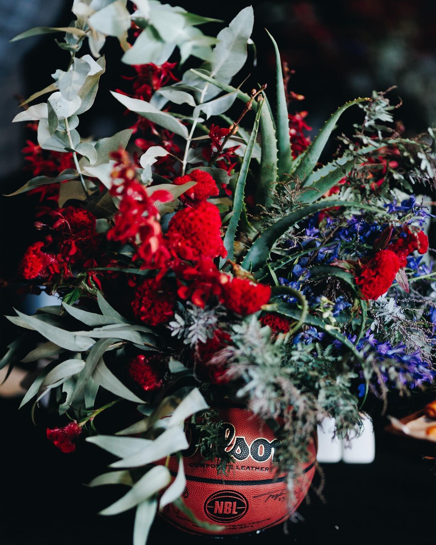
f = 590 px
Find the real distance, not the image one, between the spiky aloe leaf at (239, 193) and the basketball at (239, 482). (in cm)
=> 40.1cm.
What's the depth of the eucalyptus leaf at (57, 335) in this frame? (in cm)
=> 79.6cm.
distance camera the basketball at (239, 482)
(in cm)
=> 82.1cm.
